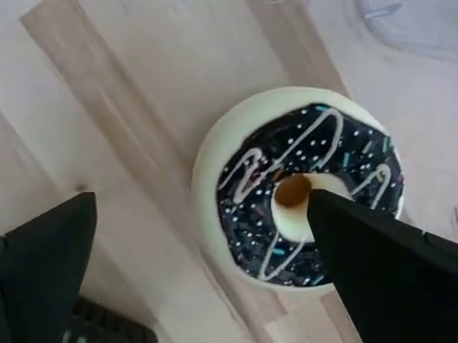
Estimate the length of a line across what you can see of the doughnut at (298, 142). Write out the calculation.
Real size ≈ 7.7 cm
Edge pixels: (216, 257), (366, 112)
Size in pixels = √((366 - 216)² + (257 - 112)²) = 209 px
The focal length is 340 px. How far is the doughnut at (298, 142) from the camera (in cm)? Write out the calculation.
Distance from the camera = focal length × real size / size in pixels = 340 × 7.7 / 209 = 12.5 cm
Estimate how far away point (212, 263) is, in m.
0.16
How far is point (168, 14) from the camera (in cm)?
13.7
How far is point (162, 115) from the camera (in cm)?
14.7
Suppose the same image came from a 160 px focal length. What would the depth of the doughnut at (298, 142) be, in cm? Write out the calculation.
Distance from the camera = focal length × real size / size in pixels = 160 × 7.7 / 209 = 5.9 cm
